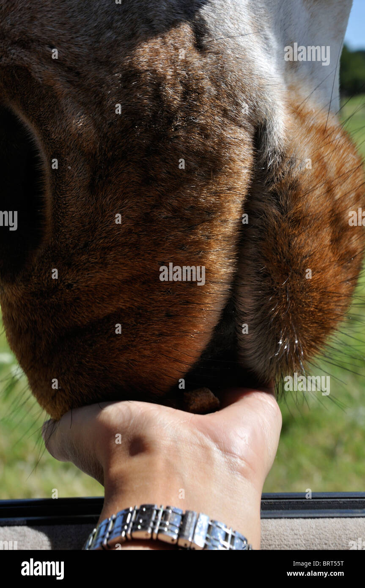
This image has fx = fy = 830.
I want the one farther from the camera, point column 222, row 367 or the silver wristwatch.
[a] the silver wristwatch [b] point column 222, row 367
[b] point column 222, row 367
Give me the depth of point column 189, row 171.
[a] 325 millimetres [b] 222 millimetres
[a] 325 millimetres
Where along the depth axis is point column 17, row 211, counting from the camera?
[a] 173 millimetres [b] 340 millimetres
[b] 340 millimetres
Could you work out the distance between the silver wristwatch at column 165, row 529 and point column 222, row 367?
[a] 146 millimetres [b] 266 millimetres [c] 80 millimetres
[c] 80 millimetres
